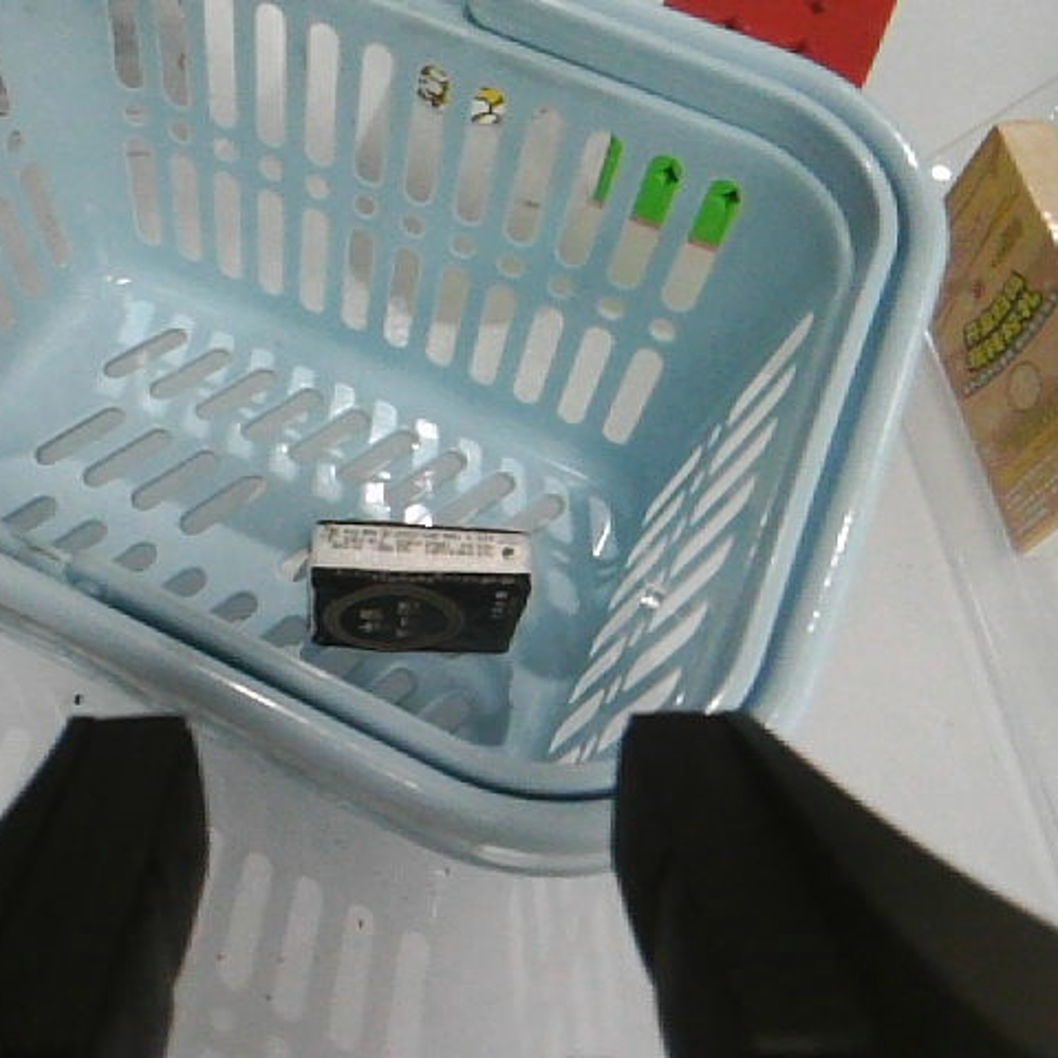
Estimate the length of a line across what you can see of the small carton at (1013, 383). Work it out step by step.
True span ≈ 16.7 cm
Edge pixels: (1013, 122), (1013, 541)
Span in the image = 541 - 122 = 419 px
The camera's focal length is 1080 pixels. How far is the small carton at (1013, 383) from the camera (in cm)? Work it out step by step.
Depth = focal length × true span / span in the image = 1080 × 16.7 / 419 = 43.0 cm
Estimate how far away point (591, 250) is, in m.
0.356
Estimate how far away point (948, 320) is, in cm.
47.2
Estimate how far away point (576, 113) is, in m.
0.319
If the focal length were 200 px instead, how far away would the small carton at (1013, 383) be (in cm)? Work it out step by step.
Depth = focal length × true span / span in the image = 200 × 16.7 / 419 = 8.0 cm
